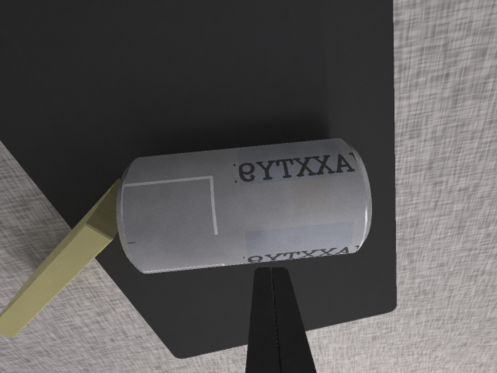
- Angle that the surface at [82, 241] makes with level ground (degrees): 0
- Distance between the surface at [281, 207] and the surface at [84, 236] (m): 0.10
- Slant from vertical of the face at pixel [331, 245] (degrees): 75
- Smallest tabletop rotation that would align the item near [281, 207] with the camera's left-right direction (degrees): 5
